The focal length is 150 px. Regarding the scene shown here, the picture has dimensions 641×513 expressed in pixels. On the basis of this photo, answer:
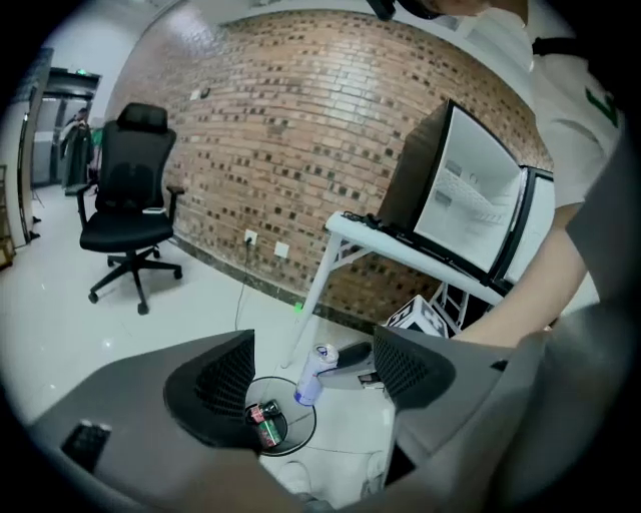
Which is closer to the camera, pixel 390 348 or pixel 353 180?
pixel 390 348

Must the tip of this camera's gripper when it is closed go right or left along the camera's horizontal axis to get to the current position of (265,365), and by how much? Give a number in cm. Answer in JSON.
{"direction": "left", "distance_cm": 26.6}

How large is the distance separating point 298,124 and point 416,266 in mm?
976

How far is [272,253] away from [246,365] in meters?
0.990

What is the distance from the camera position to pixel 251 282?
3.637 feet

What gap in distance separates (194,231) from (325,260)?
128.4 centimetres

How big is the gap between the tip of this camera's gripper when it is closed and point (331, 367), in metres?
0.155

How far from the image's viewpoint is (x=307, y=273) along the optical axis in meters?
1.020

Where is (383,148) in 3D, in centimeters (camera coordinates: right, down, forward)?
(36.9, -59.6, 71.5)

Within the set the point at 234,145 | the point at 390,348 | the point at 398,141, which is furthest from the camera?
the point at 234,145

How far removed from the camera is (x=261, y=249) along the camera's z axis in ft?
3.363

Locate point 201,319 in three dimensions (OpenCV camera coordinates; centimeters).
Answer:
(-66.9, 37.8, 70.5)

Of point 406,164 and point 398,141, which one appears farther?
point 398,141

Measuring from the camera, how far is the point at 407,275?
2.938ft

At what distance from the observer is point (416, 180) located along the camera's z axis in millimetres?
393

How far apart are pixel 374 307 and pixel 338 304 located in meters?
0.259

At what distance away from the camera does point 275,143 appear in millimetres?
794

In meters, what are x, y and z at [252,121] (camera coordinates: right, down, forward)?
(-0.429, -0.874, 0.761)

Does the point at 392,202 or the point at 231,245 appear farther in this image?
the point at 231,245

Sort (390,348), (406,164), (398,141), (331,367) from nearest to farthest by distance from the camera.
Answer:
(390,348)
(331,367)
(406,164)
(398,141)

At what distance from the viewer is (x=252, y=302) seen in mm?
997

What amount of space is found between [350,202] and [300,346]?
2.914 feet

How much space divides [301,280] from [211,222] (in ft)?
2.746

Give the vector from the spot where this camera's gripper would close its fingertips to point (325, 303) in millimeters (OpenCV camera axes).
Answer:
(43, 302, 945)

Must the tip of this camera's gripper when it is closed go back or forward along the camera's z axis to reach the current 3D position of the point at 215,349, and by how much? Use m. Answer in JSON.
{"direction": "back", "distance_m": 0.057}

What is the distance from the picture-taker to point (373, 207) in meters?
0.828

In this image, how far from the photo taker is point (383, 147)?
0.712 metres
